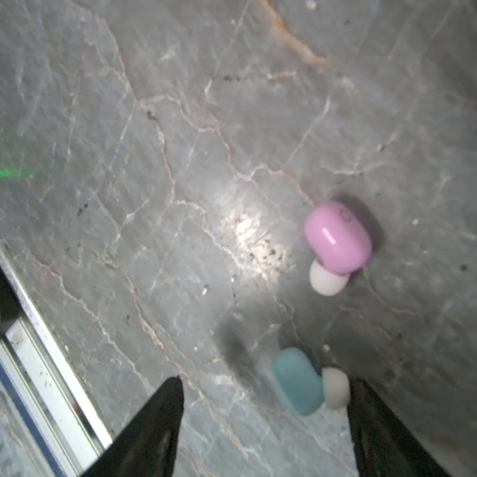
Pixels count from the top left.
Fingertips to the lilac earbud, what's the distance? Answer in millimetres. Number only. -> 59
